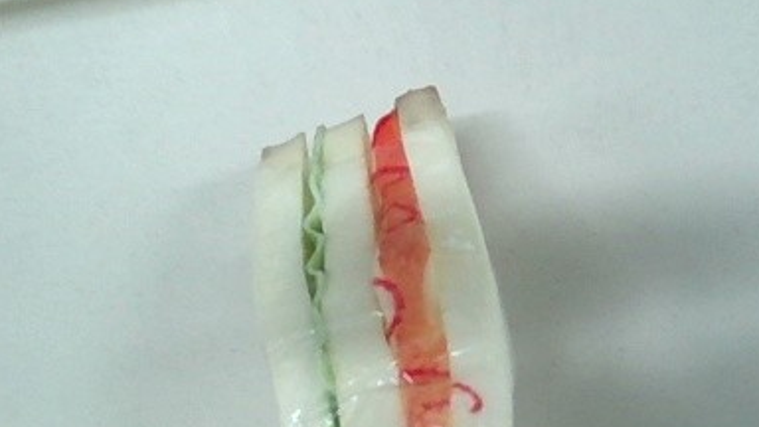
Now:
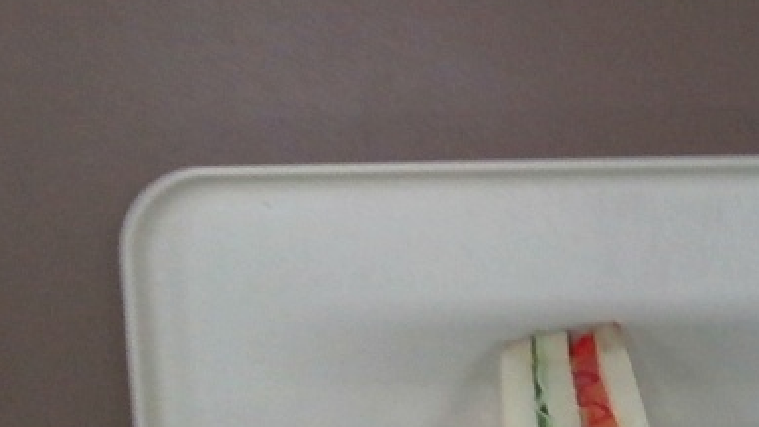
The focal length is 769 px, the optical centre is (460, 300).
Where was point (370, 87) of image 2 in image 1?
out of view
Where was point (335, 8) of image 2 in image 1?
out of view
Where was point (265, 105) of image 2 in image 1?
out of view
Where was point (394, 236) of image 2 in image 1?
[157, 71]
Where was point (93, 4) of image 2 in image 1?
out of view
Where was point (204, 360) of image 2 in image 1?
out of view
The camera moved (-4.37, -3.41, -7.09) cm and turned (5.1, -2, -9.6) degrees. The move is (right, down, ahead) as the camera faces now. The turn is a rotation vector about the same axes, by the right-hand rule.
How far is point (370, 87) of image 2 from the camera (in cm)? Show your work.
In image 1: out of view, so can't triangulate
Depth ≈ 29.5 cm
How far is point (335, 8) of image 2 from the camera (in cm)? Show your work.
In image 1: out of view, so can't triangulate
Depth ≈ 29.1 cm
